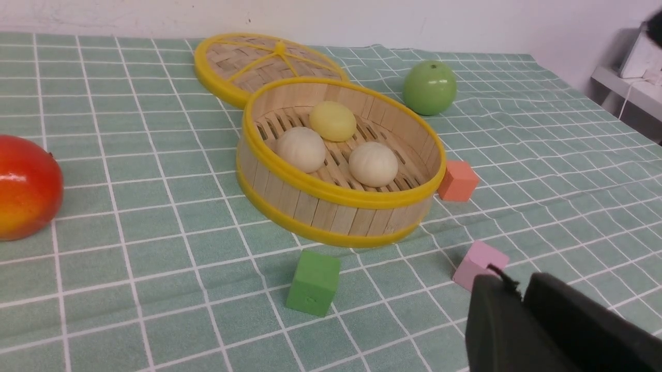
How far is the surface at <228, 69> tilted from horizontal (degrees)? 12
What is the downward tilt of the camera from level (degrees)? 37
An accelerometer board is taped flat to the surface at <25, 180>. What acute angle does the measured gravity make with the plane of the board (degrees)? 39
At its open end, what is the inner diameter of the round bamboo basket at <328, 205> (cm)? 20.7
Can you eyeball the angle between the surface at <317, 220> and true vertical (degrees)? 0
